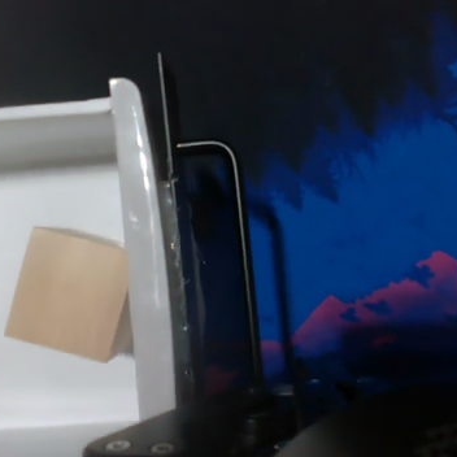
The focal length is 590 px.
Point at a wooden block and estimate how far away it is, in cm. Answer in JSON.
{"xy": [68, 297], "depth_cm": 25.7}
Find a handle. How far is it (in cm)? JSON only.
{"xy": [247, 265], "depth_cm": 24.8}
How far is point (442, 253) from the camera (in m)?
0.391
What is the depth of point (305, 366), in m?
0.400
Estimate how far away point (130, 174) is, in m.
0.219
